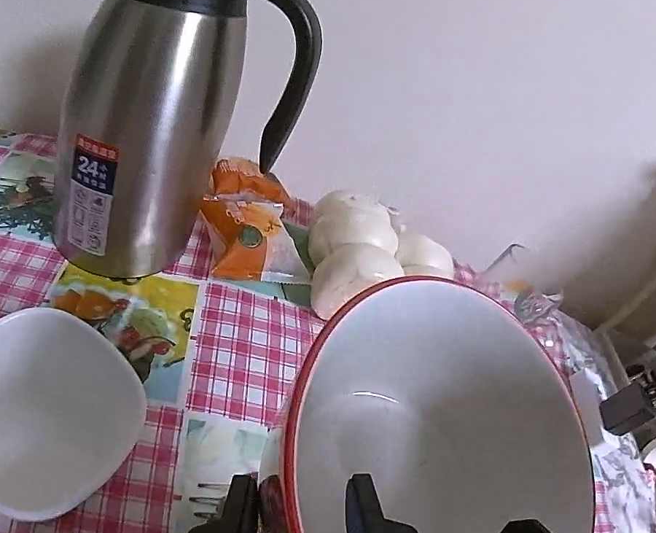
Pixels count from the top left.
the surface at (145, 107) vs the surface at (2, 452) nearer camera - the surface at (2, 452)
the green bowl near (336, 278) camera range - green bowl not found
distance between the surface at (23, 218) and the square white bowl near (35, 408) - 19.0 cm
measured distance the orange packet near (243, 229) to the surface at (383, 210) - 14.3 cm
